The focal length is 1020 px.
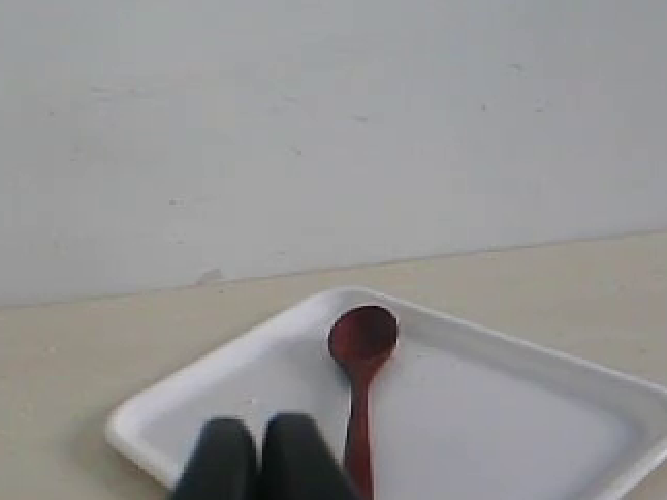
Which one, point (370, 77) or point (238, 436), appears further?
point (370, 77)

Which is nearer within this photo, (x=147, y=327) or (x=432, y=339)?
(x=432, y=339)

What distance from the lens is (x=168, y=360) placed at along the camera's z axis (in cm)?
63.7

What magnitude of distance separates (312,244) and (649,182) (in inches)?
8.76

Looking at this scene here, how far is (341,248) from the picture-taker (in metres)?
0.708

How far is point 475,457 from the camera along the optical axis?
0.493 metres

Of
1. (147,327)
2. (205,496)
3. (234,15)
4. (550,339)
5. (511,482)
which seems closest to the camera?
(205,496)

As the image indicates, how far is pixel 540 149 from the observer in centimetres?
66.1

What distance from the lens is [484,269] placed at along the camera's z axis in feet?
2.203

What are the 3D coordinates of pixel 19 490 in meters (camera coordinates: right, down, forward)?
(-0.167, 0.128, 0.538)

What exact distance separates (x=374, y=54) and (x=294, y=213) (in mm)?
125

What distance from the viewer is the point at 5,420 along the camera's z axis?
23.95 inches

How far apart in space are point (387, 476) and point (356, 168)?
248 millimetres

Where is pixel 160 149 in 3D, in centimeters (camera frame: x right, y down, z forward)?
(-11.9, -6.9, 68.8)

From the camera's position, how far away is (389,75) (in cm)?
64.8

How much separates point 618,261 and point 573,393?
0.496 ft

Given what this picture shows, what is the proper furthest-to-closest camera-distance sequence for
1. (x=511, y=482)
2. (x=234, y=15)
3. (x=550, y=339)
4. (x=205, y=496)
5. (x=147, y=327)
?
(x=147, y=327)
(x=234, y=15)
(x=550, y=339)
(x=511, y=482)
(x=205, y=496)

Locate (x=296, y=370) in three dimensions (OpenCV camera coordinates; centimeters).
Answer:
(-2.2, 7.0, 59.5)

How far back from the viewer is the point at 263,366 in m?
0.607

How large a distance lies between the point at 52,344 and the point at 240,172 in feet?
0.572

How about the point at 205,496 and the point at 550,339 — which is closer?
the point at 205,496

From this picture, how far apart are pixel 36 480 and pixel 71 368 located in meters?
0.118

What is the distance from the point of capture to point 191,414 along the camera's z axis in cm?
57.2
